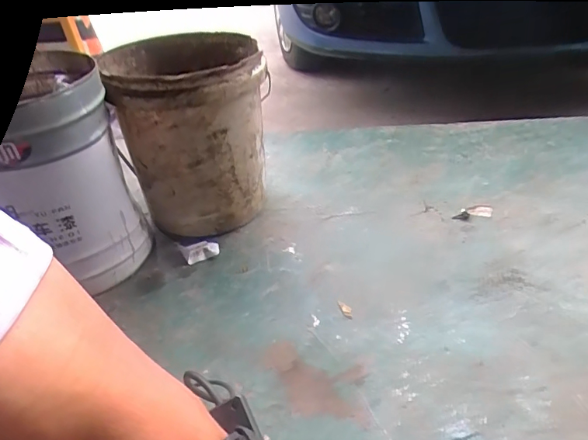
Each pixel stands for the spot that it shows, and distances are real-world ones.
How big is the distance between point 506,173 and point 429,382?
0.603 meters

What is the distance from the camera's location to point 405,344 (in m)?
0.648

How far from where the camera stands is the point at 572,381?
1.910 feet

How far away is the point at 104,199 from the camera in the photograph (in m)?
0.732

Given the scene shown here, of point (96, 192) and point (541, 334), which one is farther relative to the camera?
point (96, 192)

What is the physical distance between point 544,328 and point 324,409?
1.108 feet

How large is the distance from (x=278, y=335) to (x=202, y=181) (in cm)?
29.5

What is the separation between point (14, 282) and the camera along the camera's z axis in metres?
0.182

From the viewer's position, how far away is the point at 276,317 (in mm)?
714

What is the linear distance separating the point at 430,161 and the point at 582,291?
459 millimetres

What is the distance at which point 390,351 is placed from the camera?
0.637 m

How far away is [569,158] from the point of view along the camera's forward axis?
1.013 m

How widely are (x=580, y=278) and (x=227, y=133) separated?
0.609 m

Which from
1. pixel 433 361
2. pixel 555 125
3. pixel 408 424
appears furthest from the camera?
pixel 555 125

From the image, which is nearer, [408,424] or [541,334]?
[408,424]

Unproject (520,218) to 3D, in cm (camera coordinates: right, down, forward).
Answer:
(43.8, -0.3, 88.6)

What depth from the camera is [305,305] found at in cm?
72.2

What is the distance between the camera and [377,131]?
3.713 ft

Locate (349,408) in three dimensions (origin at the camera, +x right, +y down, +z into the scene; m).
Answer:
(0.070, 0.238, 0.577)

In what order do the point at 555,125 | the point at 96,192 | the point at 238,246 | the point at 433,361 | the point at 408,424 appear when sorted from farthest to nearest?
the point at 555,125, the point at 238,246, the point at 96,192, the point at 433,361, the point at 408,424

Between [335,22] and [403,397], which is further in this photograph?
[335,22]

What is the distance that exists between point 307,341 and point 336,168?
50.1 cm

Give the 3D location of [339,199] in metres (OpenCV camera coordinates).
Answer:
(0.096, -0.042, 0.956)
